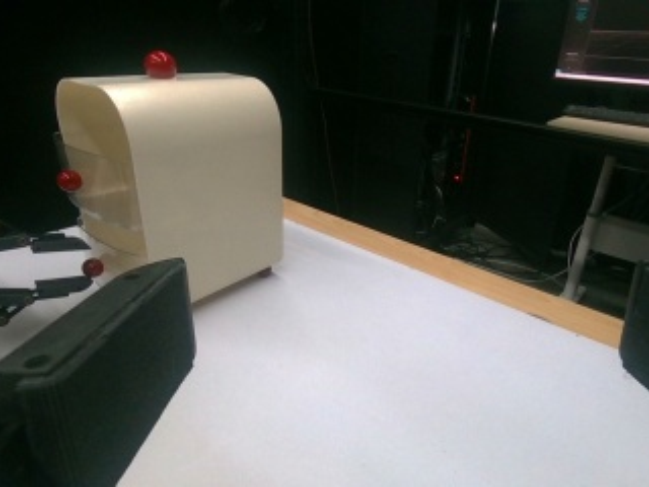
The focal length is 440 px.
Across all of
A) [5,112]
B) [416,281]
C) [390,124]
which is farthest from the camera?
[390,124]

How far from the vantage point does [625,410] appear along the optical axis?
330 mm

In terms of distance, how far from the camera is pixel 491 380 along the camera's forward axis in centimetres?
36.2

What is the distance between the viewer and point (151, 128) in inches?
13.88

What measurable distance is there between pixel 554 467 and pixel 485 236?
2.140 meters

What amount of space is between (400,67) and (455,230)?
1021mm

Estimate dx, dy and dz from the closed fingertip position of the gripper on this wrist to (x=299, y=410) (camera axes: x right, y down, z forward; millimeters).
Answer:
(-36, 119, 221)

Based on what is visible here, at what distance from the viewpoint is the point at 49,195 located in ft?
3.949

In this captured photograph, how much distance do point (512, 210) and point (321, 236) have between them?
1.676 m

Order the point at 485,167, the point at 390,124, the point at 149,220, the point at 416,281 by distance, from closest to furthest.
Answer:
the point at 149,220, the point at 416,281, the point at 390,124, the point at 485,167

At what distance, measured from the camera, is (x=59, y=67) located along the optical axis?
1.147 metres

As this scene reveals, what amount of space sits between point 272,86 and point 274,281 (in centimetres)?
127.4

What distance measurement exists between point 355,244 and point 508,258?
5.431 ft

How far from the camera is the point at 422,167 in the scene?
2020 millimetres

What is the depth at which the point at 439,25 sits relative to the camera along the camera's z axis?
1.995 meters

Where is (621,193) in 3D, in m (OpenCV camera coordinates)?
(1.255, -0.211, 1.763)

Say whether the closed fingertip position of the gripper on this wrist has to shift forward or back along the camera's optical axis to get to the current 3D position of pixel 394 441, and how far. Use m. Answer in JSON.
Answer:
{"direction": "forward", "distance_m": 0.195}

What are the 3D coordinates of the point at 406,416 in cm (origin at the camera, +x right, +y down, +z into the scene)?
(6.2, 13.0, 32.7)

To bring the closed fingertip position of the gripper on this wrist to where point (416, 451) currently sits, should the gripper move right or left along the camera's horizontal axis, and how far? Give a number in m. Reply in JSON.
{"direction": "right", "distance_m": 0.046}

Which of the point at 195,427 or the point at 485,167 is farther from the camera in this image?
the point at 485,167

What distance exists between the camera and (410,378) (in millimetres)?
364

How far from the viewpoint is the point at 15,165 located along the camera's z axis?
3.723ft

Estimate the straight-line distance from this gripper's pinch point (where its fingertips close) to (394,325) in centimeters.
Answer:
33.2

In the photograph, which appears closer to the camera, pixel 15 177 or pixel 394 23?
pixel 15 177

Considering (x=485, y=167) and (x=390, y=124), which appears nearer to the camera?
(x=390, y=124)

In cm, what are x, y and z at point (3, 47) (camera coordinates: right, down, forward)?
(-73.2, -44.8, 106.0)

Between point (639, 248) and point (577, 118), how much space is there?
0.529m
